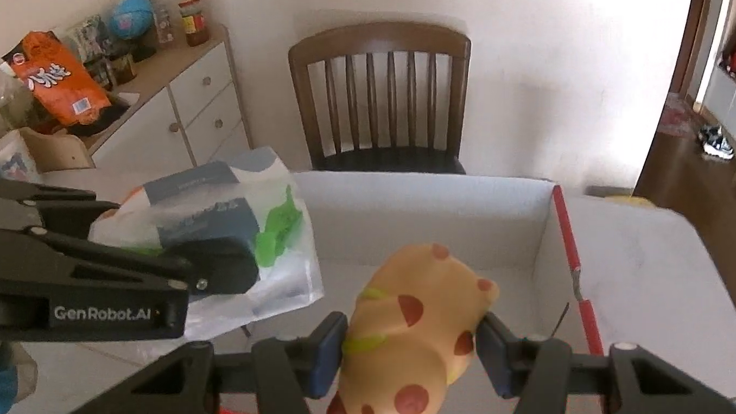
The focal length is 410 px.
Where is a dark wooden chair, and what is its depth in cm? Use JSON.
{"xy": [379, 39], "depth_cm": 92.8}
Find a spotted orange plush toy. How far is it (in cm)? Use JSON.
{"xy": [418, 344], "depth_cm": 12.1}
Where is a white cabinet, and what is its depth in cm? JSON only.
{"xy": [195, 110], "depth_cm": 90.4}
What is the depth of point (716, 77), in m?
2.039
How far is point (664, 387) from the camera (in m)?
0.069
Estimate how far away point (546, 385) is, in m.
0.074
